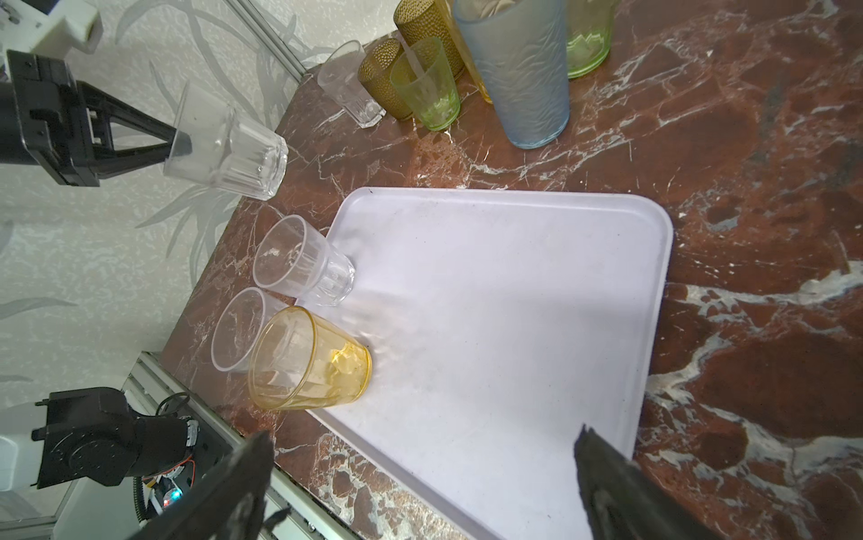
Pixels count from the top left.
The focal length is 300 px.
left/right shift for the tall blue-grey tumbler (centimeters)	8 right
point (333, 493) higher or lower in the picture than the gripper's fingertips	lower
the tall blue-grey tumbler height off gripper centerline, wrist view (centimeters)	13 up
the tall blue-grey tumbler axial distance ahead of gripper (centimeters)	22
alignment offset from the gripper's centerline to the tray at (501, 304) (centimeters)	8 right, 6 down
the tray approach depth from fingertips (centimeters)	17
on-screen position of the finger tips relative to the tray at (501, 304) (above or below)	below
